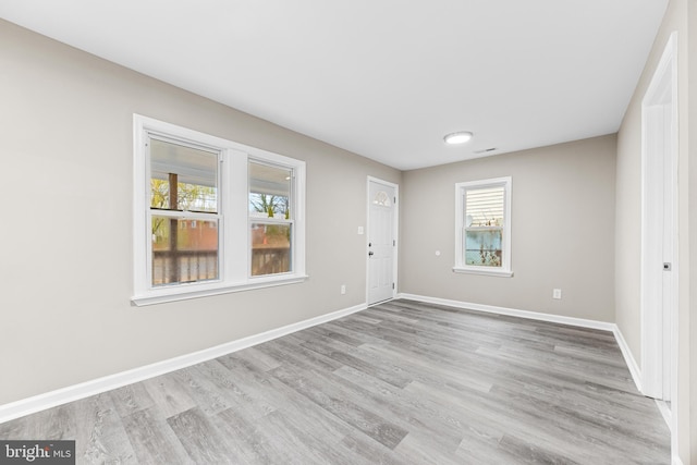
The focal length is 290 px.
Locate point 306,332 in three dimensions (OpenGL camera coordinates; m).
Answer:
(-0.53, -1.26, -3.60)

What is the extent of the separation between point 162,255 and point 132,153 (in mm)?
911

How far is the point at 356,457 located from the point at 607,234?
13.7ft

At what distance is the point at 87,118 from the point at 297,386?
2.64 metres

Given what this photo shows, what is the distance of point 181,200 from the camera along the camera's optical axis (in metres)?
2.75

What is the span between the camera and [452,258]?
16.5 feet

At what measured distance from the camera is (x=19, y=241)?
1.91 m

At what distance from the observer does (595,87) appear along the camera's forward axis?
2570 millimetres

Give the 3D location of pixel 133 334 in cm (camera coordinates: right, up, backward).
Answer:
(-179, -85, -238)

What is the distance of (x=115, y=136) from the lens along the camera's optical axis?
2297 mm

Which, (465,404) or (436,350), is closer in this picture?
(465,404)

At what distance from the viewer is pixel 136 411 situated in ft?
6.48

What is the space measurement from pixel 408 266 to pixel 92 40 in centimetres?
509

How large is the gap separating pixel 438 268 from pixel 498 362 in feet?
8.24

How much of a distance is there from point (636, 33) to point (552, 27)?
0.59 m

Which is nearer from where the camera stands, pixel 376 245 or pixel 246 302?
pixel 246 302

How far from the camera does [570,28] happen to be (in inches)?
73.4

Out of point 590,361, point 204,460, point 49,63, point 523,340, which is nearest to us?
point 204,460

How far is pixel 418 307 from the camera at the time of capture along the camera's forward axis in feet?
16.0

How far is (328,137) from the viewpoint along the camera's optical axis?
13.0 feet

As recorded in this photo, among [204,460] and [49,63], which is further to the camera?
[49,63]

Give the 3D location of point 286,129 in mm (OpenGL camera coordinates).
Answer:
(-778, 1308, -3611)

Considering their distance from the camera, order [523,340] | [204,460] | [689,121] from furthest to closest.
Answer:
[523,340]
[204,460]
[689,121]
